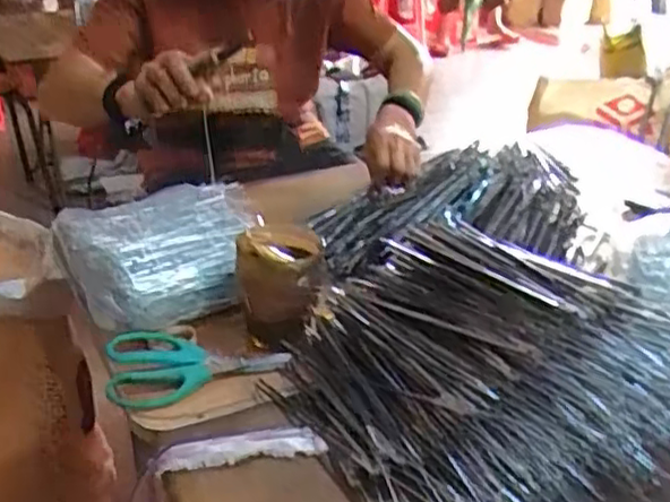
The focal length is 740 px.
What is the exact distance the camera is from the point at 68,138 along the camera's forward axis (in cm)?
200.8

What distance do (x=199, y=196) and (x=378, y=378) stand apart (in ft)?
1.148

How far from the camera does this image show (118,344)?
0.680 m

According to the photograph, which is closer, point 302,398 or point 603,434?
point 603,434

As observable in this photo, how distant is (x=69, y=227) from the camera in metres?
0.769

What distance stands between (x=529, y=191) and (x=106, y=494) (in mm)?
798

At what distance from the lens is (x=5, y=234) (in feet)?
3.620

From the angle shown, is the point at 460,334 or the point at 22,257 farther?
the point at 22,257

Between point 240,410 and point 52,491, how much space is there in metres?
0.643

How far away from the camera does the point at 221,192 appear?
0.871m

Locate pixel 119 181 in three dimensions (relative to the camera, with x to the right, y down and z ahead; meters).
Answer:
(-0.618, -0.200, 2.067)

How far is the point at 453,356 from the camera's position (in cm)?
59.8

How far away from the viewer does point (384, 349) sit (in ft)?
2.070

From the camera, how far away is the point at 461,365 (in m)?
0.591

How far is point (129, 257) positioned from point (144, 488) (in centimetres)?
23.4

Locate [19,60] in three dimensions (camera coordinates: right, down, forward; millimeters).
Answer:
(-812, -493, 1836)

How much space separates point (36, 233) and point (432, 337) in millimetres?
716

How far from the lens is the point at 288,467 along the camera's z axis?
590 mm

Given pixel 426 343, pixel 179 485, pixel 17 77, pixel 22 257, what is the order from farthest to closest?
pixel 17 77
pixel 22 257
pixel 426 343
pixel 179 485

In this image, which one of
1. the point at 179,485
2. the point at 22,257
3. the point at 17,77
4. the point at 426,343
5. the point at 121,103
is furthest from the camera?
the point at 17,77

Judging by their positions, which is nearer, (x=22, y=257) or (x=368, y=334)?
(x=368, y=334)

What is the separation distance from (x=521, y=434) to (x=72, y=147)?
5.857ft

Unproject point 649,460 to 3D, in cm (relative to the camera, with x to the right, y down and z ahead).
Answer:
(23.6, 15.9, 58.3)
